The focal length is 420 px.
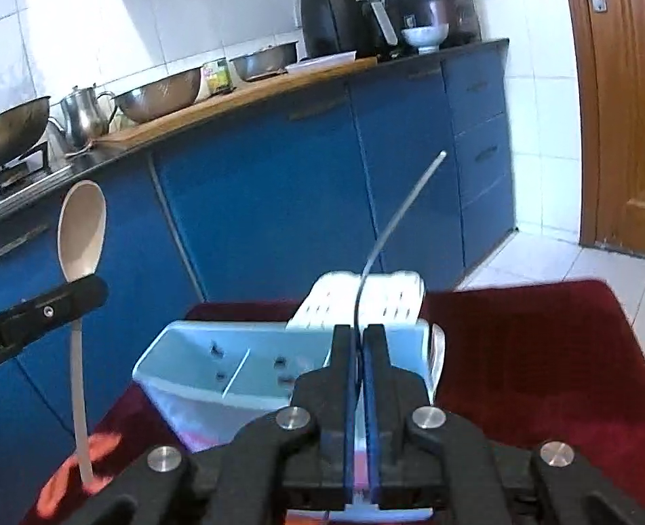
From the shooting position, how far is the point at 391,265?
1125 mm

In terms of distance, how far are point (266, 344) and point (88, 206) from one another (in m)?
0.147

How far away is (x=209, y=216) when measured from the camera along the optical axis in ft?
2.469

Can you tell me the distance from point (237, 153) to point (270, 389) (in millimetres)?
559

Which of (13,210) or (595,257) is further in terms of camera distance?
(595,257)

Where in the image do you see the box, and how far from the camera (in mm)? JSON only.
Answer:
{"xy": [218, 365], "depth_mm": 308}

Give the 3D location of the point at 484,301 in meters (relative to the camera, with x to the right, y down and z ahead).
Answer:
(0.184, 0.047, 0.450)

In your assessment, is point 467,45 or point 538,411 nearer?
point 538,411

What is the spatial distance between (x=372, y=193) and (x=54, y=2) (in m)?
1.035

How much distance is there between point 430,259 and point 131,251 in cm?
87.6

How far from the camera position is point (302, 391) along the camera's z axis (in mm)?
94

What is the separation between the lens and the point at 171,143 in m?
0.668

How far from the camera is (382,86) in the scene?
3.089 ft

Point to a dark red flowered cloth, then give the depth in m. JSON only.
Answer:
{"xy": [544, 351], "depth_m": 0.359}

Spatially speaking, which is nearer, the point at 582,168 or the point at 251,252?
the point at 251,252

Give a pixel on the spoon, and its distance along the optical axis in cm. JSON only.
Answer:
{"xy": [81, 236], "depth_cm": 20.3}

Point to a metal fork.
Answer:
(395,222)

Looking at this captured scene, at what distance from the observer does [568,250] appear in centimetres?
139.2

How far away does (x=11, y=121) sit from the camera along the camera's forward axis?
1.911 feet

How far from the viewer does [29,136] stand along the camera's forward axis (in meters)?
0.661

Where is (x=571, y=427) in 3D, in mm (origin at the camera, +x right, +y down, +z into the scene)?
(199, 139, 277)
